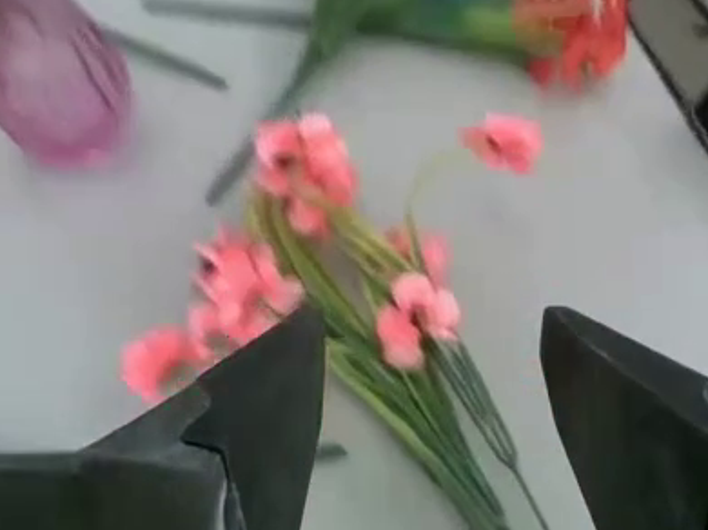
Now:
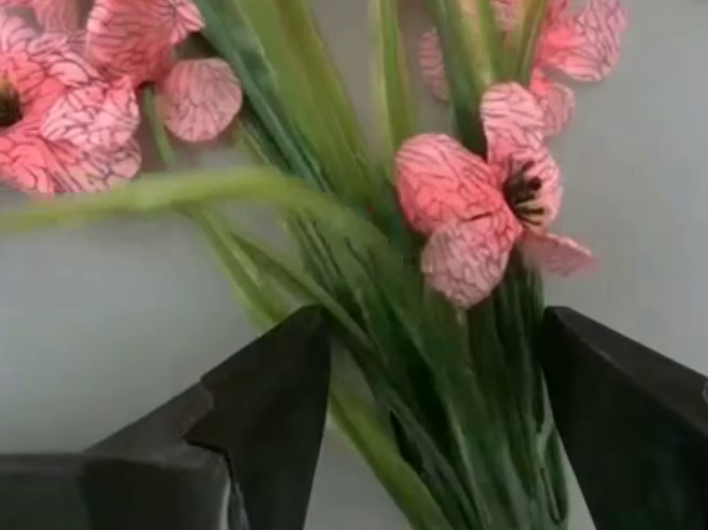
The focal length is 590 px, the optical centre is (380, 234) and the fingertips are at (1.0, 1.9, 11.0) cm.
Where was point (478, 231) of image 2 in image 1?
[403, 338]
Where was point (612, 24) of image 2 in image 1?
[447, 252]
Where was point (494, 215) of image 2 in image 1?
[409, 331]
